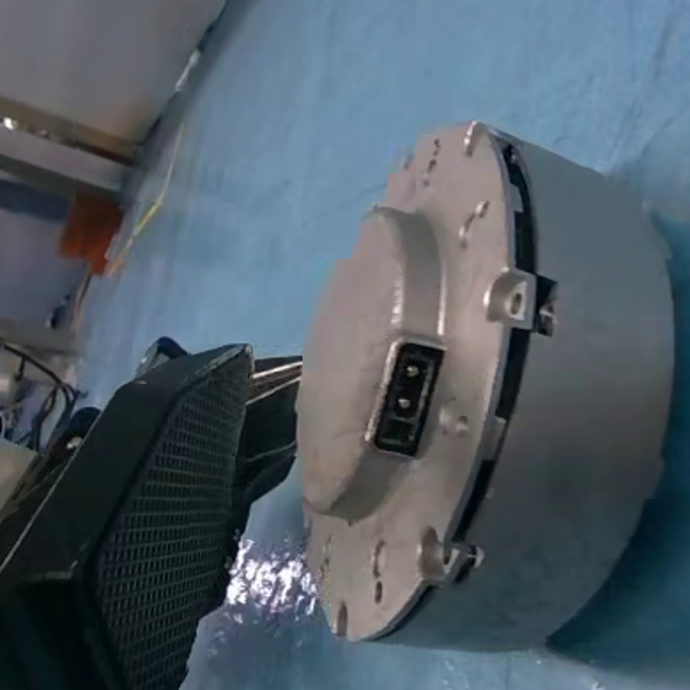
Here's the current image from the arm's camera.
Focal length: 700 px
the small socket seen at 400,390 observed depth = 11 centimeters
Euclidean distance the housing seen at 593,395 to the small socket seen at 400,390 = 3 centimeters
